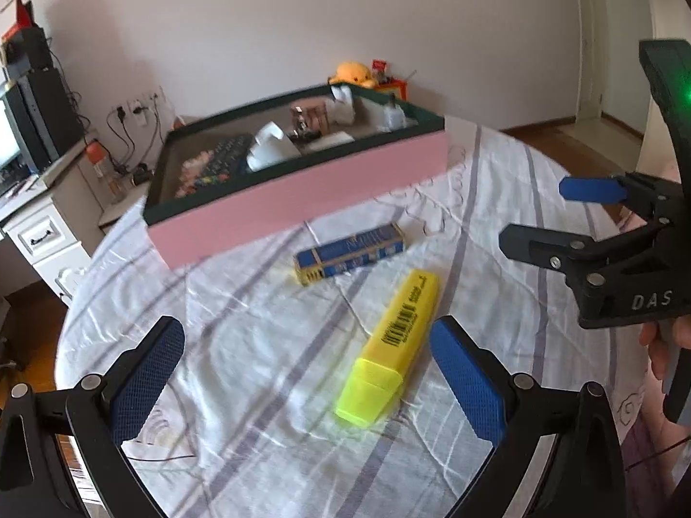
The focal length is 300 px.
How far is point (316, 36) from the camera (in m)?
1.134
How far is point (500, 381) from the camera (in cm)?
6.2
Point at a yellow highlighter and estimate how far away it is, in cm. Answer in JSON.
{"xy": [390, 345], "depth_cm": 13.8}
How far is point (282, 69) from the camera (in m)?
1.185
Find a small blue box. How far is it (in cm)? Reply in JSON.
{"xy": [349, 252], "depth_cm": 19.8}
